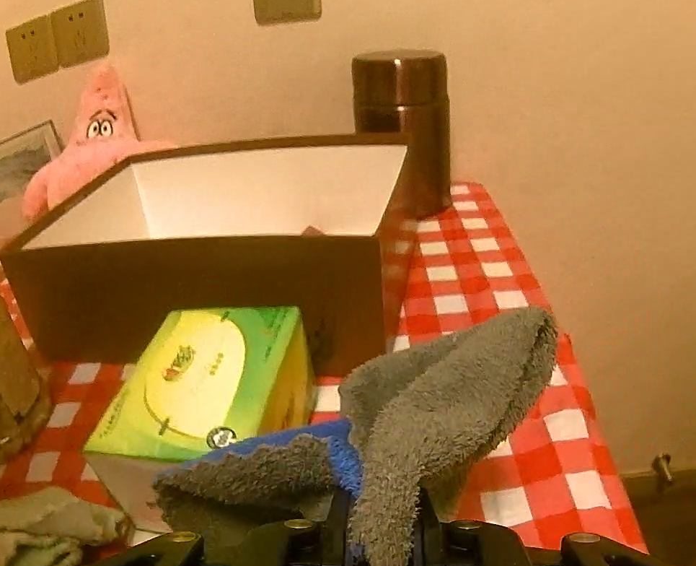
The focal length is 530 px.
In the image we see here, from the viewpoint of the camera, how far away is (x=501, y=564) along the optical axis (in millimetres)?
73

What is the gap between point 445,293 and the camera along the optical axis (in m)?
0.491

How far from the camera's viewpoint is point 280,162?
0.583 m

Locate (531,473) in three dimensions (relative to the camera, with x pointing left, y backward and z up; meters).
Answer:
(-0.113, -0.306, -0.115)

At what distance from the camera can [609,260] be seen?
790 mm

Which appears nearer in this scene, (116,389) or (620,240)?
(116,389)

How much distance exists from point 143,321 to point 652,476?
1.135 m

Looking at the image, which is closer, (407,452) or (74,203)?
(407,452)

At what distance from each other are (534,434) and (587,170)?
52.5cm

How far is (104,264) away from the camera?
1.274 ft

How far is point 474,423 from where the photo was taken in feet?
0.365

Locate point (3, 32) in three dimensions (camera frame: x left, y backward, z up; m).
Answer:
(0.515, -0.633, 0.400)

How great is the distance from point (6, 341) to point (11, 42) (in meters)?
0.558

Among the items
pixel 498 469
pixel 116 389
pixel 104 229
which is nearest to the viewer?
pixel 498 469

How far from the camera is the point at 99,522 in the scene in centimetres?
26.4

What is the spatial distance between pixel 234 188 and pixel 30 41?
427 mm

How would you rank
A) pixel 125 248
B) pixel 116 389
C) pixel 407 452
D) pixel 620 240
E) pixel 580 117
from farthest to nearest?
1. pixel 620 240
2. pixel 580 117
3. pixel 116 389
4. pixel 125 248
5. pixel 407 452

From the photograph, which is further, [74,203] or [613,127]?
[613,127]

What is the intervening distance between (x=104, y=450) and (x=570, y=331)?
2.590 ft

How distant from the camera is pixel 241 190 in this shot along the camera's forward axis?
0.609m

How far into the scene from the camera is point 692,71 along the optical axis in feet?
2.070

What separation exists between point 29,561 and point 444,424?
267mm

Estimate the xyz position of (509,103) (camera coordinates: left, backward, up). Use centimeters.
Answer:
(-21.3, -68.7, 24.9)
